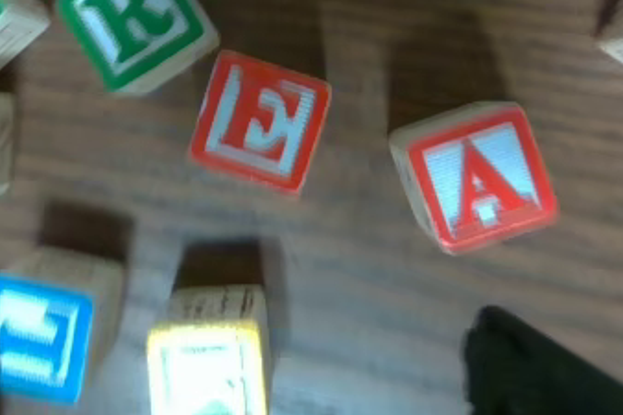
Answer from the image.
Q: If rows were numbered upward starting from the bottom edge, which of the green block at <133, 11> or the red-lettered wooden cube at <264, 111> would be in a lower-numbered row?
A: the red-lettered wooden cube
Q: If an object at the centre and the yellow-topped cube at <207, 342> were listed from right to left, would the yellow-topped cube at <207, 342> be listed before or after the centre object?
A: after
Q: If the red-lettered wooden cube at <264, 111> were turned to face the green block at <133, 11>, would it be facing to the right or left in the photo?
A: left
Q: Taking error as where the robot ended minus where it should be, in image x increasing rightward: if it should be at the green block at <133, 11> but ended at the red-lettered wooden cube at <264, 111>, is the error negative or positive?
A: positive
